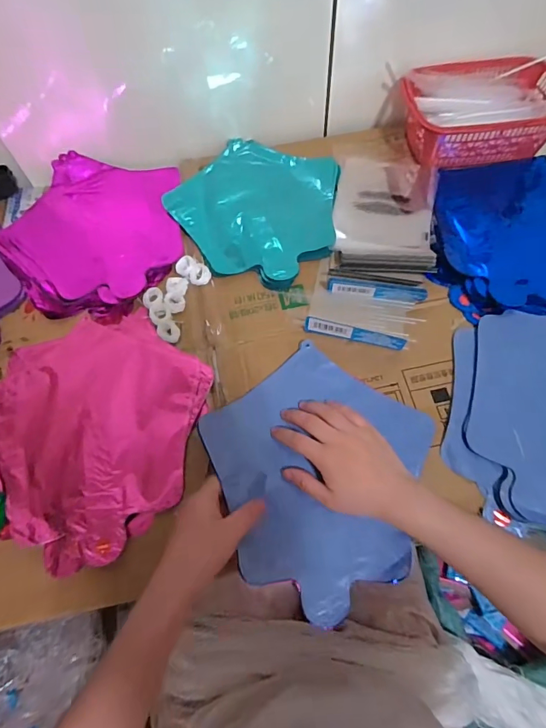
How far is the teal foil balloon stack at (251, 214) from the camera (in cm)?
57.1
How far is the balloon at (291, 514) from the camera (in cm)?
43.3
